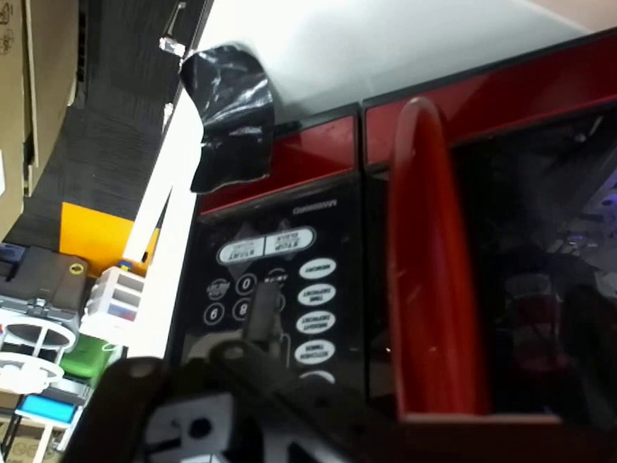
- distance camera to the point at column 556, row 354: 6.8 in
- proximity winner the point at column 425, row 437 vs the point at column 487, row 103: the point at column 425, row 437
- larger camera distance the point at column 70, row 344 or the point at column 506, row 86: the point at column 70, row 344
